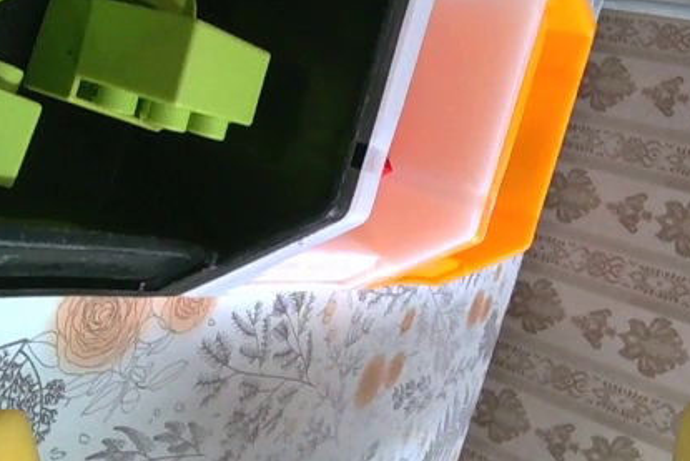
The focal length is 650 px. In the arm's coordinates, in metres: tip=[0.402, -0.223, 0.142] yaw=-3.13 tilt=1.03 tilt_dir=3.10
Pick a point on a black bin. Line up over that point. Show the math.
Black bin: pixel (57, 263)
Where the gripper would land: (4, 271)
Gap right in the image ≈ 0.012 m
Gap up in the image ≈ -0.005 m
Image right, in the arm's axes = (cos(yaw), sin(yaw)) = (cos(-3.13), sin(-3.13)) = (-1.000, -0.012)
Image up, in the arm's axes = (-sin(yaw), cos(yaw)) = (0.012, -1.000)
Move = gap right * image right + gap up * image up = 0.012 * (-1.000, -0.012) + (-0.005) * (0.012, -1.000) = (-0.012, 0.005) m
Target = tip + move = (0.402, -0.223) + (-0.012, 0.005) = (0.390, -0.218) m
Distance to move = sqrt((-0.012)^2 + 0.005^2) = 0.013 m
Lined up before the move (within 0.02 m)? 0.013 < 0.02, so yes
